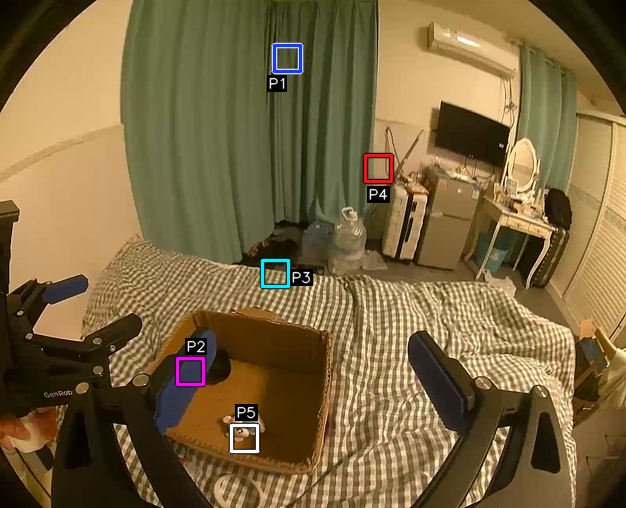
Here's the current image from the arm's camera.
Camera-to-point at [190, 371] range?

about 0.084 m

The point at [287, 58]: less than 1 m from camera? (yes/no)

no

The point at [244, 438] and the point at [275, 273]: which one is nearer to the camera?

the point at [244, 438]

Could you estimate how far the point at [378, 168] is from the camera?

about 2.003 m

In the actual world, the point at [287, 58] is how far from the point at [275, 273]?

about 2.107 m

